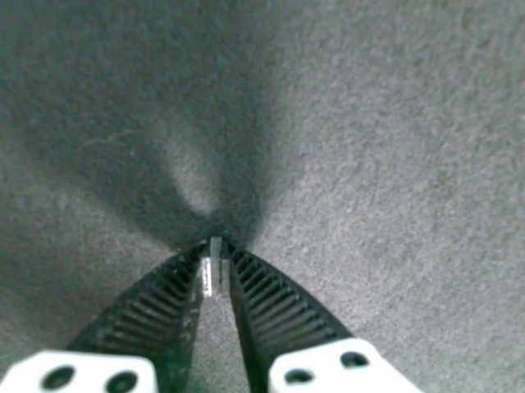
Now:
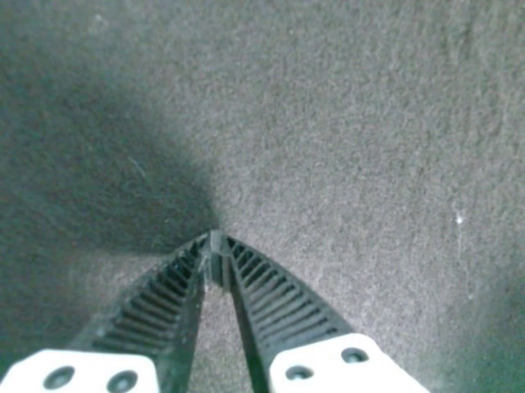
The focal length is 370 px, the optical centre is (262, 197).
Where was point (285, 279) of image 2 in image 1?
on the gripper
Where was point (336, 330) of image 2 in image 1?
on the gripper
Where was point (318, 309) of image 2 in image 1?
on the gripper
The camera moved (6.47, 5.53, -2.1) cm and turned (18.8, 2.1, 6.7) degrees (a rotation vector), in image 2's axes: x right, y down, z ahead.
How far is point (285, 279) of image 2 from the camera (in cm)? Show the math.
Same point in image 1: it moves with the camera, so can't triangulate
Estimated depth ~ 9.6 cm
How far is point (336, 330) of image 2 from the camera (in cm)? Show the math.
Same point in image 1: it moves with the camera, so can't triangulate
Estimated depth ~ 8.1 cm
